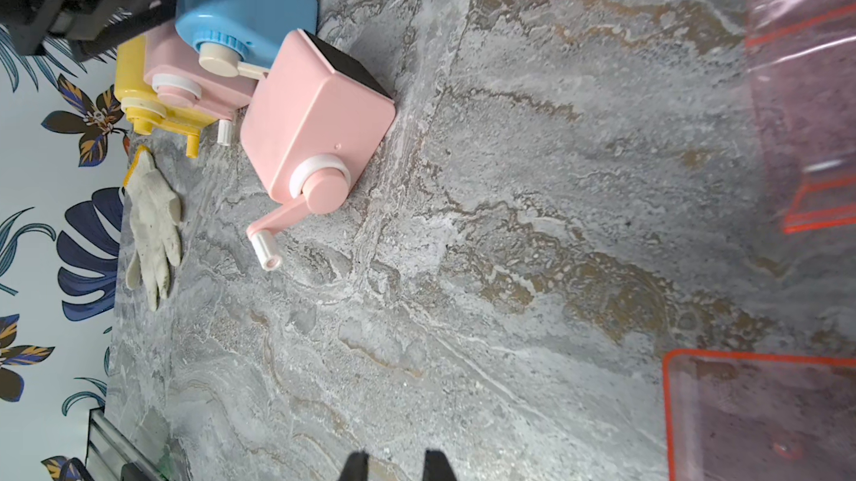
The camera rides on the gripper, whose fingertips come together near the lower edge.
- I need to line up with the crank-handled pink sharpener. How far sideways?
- 0.045 metres left.
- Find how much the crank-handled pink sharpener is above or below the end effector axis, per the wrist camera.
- 0.052 metres up.
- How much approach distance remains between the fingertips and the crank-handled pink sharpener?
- Approx. 0.152 metres.
